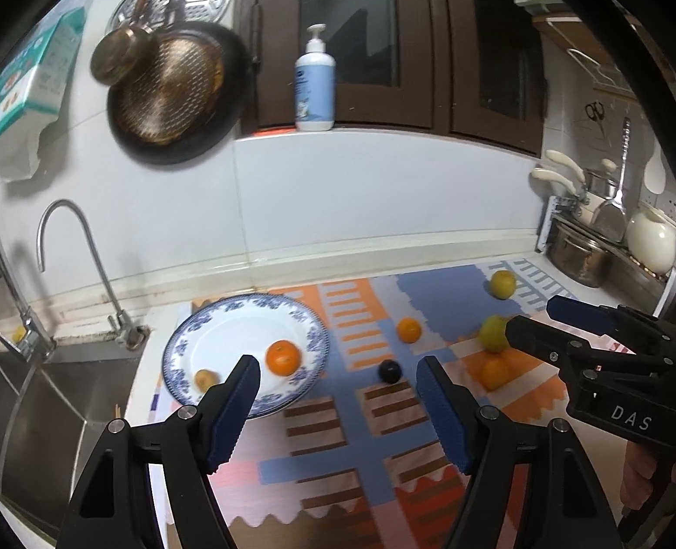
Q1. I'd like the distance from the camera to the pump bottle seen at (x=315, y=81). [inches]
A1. 12.5 in, roughly.

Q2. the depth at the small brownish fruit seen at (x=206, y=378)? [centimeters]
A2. Maybe 24.8 cm.

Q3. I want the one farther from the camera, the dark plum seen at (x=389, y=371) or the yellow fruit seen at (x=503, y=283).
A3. I think the yellow fruit.

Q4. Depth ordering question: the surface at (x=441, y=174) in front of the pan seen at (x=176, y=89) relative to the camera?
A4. no

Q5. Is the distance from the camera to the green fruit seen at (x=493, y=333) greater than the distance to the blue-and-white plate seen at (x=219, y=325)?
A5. no

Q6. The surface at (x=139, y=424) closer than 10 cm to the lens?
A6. no

